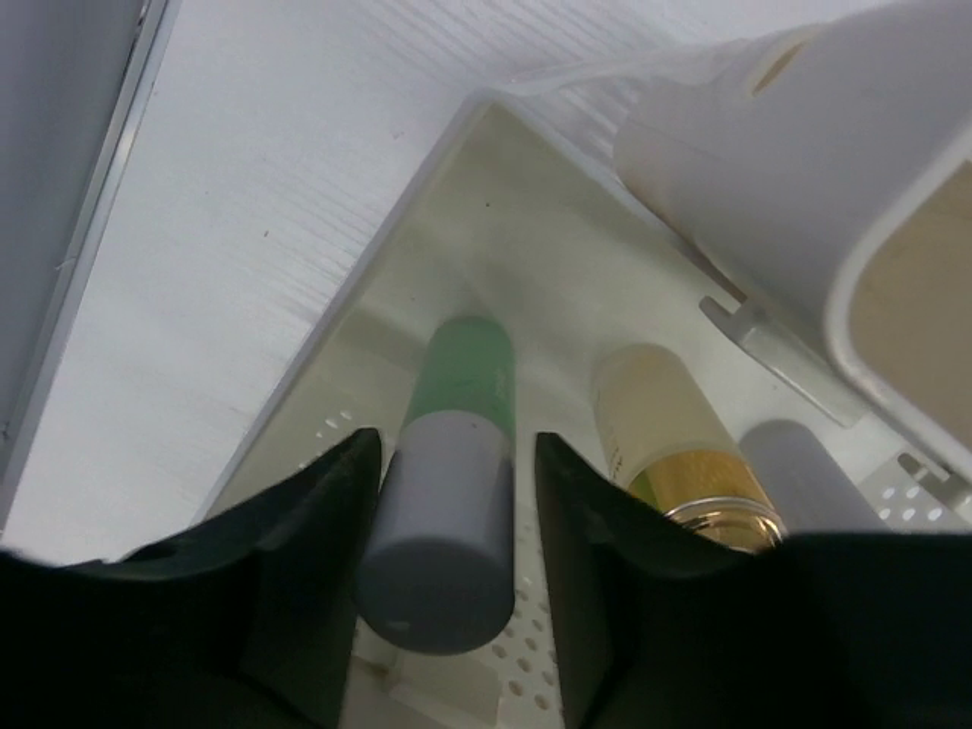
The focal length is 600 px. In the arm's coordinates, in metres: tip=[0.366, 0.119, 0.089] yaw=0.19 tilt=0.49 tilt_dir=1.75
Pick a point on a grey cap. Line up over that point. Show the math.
Grey cap: at (442, 524)
Spot straight below the gripper: (458, 441)
Error right in the image ≈ -0.001 m
Error up in the image ≈ 0.007 m, after correcting for the viewing angle (in raw pixels, the point is below the landing spot)
Image right, in the arm's axes = (cos(yaw), sin(yaw)) = (cos(0.19), sin(0.19)) = (0.982, 0.189)
Image up, in the arm's axes = (-sin(yaw), cos(yaw)) = (-0.189, 0.982)
Move = error right × image right + error up × image up = -0.001 × (0.982, 0.189) + 0.007 × (-0.189, 0.982) = (-0.002, 0.007) m
New position = tip + move = (0.366, 0.119) + (-0.002, 0.007) = (0.364, 0.126) m
Length of the move = √((-0.002)² + 0.007²) = 0.007 m
Lined up before moving (within 0.02 m)? 0.007 < 0.02, so yes
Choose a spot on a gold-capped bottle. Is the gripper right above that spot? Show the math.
Gold-capped bottle: at (669, 441)
Spot straight below the gripper: (458, 441)
Error right in the image ≈ 0.055 m
Error up in the image ≈ -0.004 m
Image right, in the arm's axes = (cos(yaw), sin(yaw)) = (cos(0.19), sin(0.19)) = (0.982, 0.189)
Image up, in the arm's axes = (-sin(yaw), cos(yaw)) = (-0.189, 0.982)
Move = error right × image right + error up × image up = 0.055 × (0.982, 0.189) + (-0.004) × (-0.189, 0.982) = (0.055, 0.006) m
New position = tip + move = (0.366, 0.119) + (0.055, 0.006) = (0.421, 0.125) m
Length of the move = √(0.055² + 0.006²) = 0.055 m
Lined up (within 0.02 m)? 0.055 ≥ 0.02, so no
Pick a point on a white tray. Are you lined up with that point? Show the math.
White tray: at (372, 251)
Spot straight below the gripper: (458, 441)
Error right in the image ≈ -0.031 m
Error up in the image ≈ 0.034 m
Image right, in the arm's axes = (cos(yaw), sin(yaw)) = (cos(0.19), sin(0.19)) = (0.982, 0.189)
Image up, in the arm's axes = (-sin(yaw), cos(yaw)) = (-0.189, 0.982)
Move = error right × image right + error up × image up = -0.031 × (0.982, 0.189) + 0.034 × (-0.189, 0.982) = (-0.037, 0.028) m
New position = tip + move = (0.366, 0.119) + (-0.037, 0.028) = (0.329, 0.147) m
Length of the move = √((-0.037)² + 0.028²) = 0.046 m
Lined up (within 0.02 m)? 0.046 ≥ 0.02, so no
